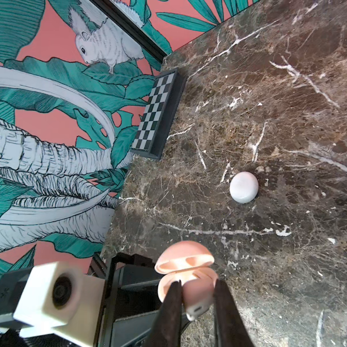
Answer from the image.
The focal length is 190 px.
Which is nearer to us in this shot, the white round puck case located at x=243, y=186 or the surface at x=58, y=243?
white round puck case located at x=243, y=186

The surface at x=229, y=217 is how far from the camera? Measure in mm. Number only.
331

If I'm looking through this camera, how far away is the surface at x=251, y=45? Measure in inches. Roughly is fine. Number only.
16

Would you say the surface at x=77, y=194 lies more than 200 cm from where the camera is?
no

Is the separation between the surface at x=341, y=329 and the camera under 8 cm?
no

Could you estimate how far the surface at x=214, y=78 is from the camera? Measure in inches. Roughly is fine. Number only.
19

